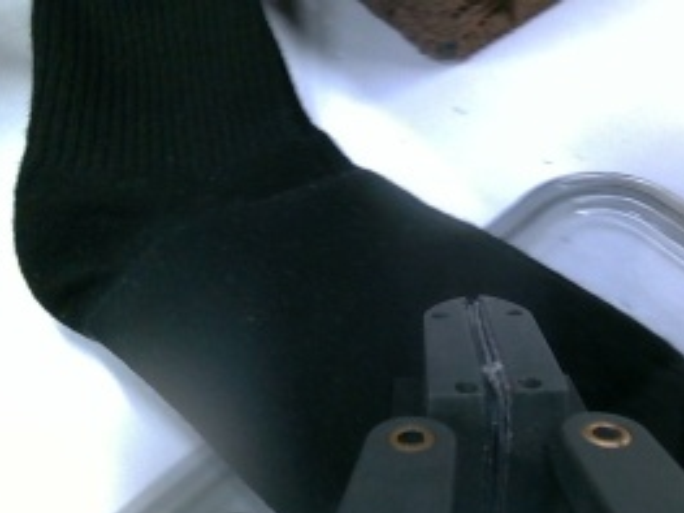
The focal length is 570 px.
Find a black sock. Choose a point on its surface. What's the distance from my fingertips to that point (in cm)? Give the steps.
Where the fingertips would meet: pixel (468, 344), depth ~ 11.2 cm
Black sock: pixel (230, 253), depth ~ 15.2 cm
Ahead = object depth - fingertip depth = 15.2 - 11.2 = 4.0 cm
Right of the fingertips ~ -6.1 cm
Down from the fingertips ~ -2.2 cm
Total distance = sqrt(ahead**2 + right**2 + down**2) = sqrt(4.0**2 + (-6.1)**2 + (-2.2)**2) = 7.6 cm
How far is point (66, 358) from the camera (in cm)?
16.0
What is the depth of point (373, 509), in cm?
5.8
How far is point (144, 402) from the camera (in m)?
0.149
